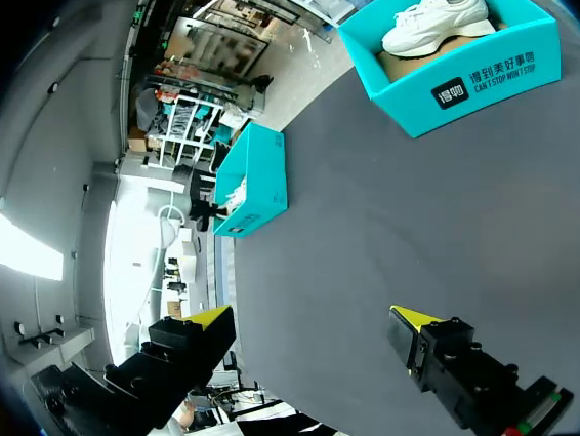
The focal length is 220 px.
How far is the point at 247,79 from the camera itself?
10.769 feet

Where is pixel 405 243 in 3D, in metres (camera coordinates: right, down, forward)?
(0.198, 0.043, 0.331)

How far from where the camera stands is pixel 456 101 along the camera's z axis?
22.0cm

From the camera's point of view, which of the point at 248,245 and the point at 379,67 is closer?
the point at 379,67

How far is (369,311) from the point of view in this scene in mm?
368

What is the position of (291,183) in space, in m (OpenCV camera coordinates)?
(0.004, -0.107, 0.655)

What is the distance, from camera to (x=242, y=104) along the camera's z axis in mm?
2981

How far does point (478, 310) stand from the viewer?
20.1 centimetres

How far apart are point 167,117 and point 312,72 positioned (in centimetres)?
254.5

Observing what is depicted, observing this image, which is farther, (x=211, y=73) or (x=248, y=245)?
(x=211, y=73)

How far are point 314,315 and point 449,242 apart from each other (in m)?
0.363

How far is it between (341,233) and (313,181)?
0.181m

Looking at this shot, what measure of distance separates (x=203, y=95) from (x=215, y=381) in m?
3.813

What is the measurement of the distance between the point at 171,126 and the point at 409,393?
4.289 metres

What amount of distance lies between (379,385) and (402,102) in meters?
0.509

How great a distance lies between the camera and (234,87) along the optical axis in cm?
297.5

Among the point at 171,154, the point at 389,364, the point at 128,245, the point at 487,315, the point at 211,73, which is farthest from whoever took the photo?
the point at 171,154

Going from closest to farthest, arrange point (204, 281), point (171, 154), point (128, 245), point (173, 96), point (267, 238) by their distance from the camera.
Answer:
point (267, 238), point (204, 281), point (173, 96), point (128, 245), point (171, 154)

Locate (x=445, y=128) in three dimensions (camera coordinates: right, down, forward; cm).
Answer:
(26.3, -16.2, 28.0)

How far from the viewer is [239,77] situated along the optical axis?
3.191 meters

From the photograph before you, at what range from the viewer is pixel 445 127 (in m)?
0.280

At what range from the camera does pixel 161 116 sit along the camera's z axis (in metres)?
2.919

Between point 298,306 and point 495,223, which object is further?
point 298,306
